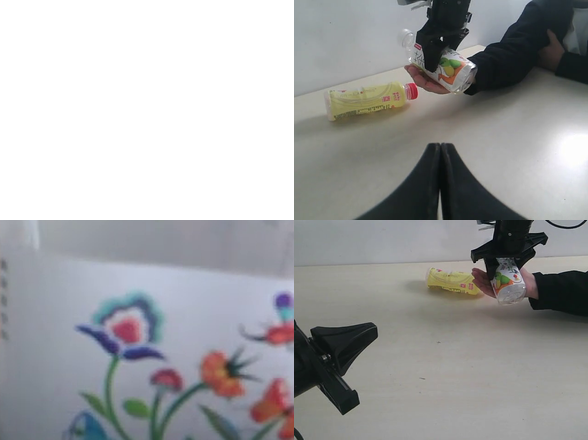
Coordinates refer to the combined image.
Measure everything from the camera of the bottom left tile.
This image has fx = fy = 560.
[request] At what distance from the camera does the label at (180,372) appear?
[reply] ~7.3 cm
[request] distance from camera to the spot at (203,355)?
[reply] ~7.3 cm
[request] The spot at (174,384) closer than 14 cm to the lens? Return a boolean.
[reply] true
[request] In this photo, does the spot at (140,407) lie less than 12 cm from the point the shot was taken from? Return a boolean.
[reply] true
